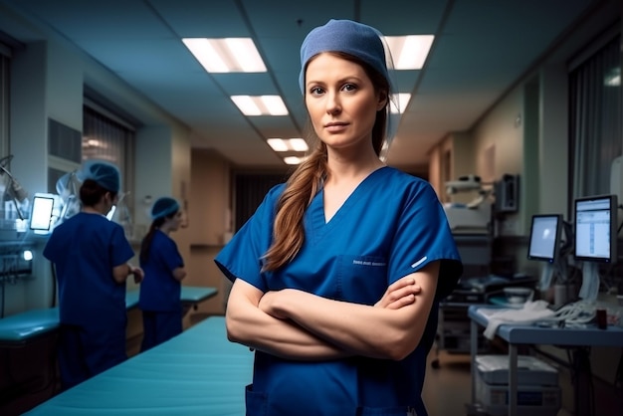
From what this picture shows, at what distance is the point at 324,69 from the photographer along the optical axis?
1.00 m

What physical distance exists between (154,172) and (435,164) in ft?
14.7

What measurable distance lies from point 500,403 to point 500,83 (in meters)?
3.12

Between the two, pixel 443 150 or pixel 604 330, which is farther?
pixel 443 150

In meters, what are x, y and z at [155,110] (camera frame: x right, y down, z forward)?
(-1.67, -1.04, 6.41)

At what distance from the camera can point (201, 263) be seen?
10.3m

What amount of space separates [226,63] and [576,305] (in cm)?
320

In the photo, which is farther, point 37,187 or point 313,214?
point 37,187

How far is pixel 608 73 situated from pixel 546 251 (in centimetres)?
145

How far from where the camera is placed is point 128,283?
20.3 ft

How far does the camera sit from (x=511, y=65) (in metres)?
4.89

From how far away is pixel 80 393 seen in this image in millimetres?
2264

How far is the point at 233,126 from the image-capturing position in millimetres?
7492

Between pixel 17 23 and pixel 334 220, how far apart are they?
3410 mm

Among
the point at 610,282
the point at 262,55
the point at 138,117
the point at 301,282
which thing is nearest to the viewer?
the point at 301,282

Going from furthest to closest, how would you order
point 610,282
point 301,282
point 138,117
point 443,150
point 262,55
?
point 443,150
point 138,117
point 262,55
point 610,282
point 301,282

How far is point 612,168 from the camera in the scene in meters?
3.50

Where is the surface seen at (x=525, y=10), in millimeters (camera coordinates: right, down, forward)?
(1328, -1223, 3691)

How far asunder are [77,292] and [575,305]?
2519 mm

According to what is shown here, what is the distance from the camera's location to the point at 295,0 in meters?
3.52

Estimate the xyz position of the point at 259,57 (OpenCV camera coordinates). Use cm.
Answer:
(-41, -117, 464)

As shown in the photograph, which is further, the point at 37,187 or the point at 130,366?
the point at 37,187

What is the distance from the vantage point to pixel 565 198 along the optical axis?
15.9ft
